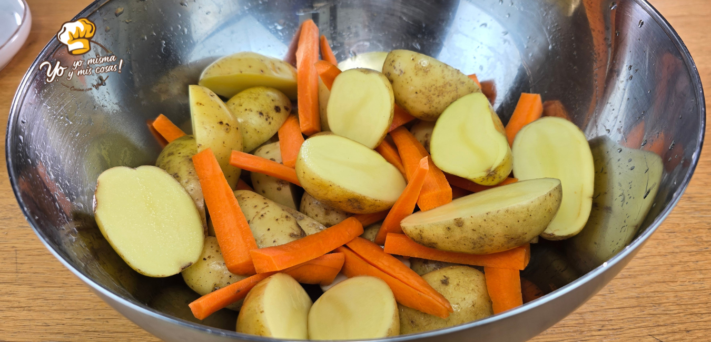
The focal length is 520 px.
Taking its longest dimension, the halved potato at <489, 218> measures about 74 mm.
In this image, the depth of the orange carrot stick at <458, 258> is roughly 268 mm.
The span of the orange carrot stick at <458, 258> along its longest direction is 73 mm.
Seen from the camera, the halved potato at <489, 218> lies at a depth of 240 mm.
